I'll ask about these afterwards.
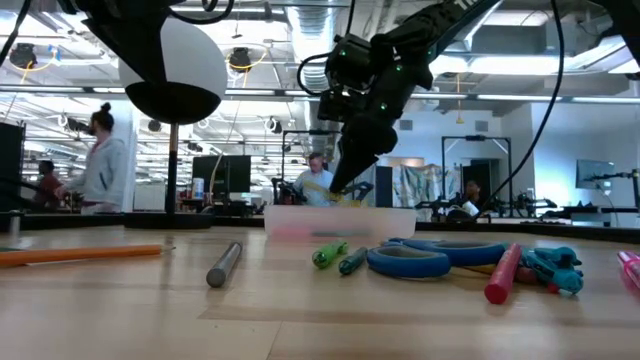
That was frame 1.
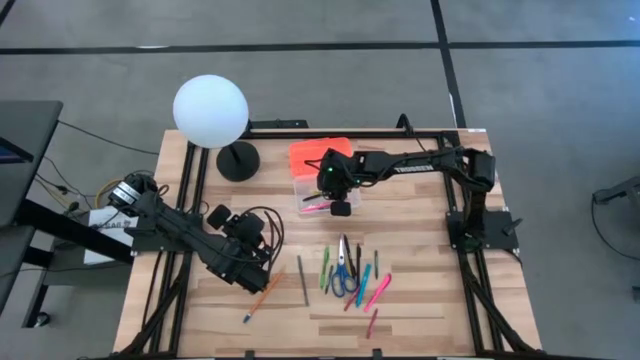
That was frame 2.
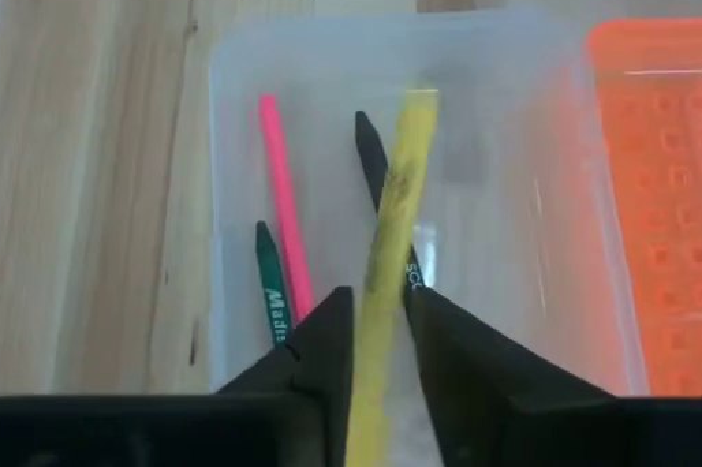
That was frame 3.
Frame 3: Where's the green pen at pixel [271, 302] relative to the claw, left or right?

I'd say left.

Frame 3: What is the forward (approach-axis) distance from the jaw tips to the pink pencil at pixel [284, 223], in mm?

Approx. 65 millimeters.

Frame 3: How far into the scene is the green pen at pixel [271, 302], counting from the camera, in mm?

162 millimeters.

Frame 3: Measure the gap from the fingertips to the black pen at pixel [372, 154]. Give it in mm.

approx 82 millimeters

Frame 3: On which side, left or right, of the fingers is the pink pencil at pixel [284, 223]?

I'm going with left.

